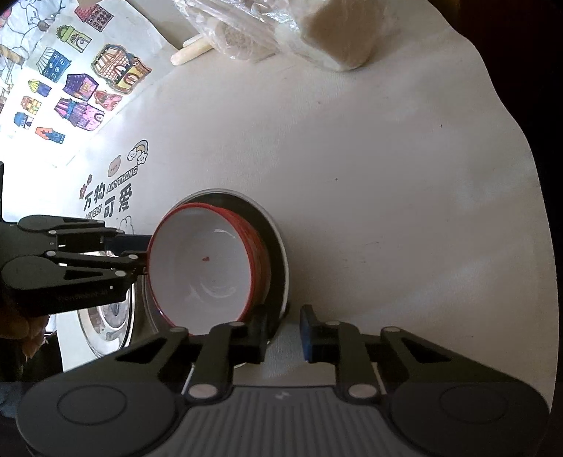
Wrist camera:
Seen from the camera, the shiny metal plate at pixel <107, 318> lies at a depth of 30cm.
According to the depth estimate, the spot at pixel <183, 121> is 31cm from the camera.
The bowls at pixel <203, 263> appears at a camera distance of 17cm.
